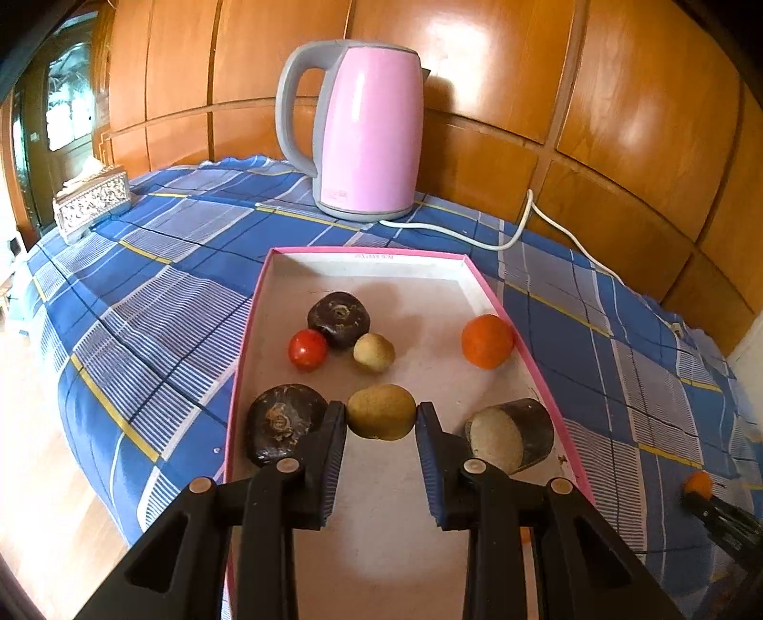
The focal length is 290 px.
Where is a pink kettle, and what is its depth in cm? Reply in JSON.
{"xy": [369, 112], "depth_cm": 26.7}
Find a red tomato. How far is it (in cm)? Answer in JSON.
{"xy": [308, 347], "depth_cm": 18.0}
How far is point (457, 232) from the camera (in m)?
0.383
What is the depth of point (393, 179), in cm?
33.5
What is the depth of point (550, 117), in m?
0.321
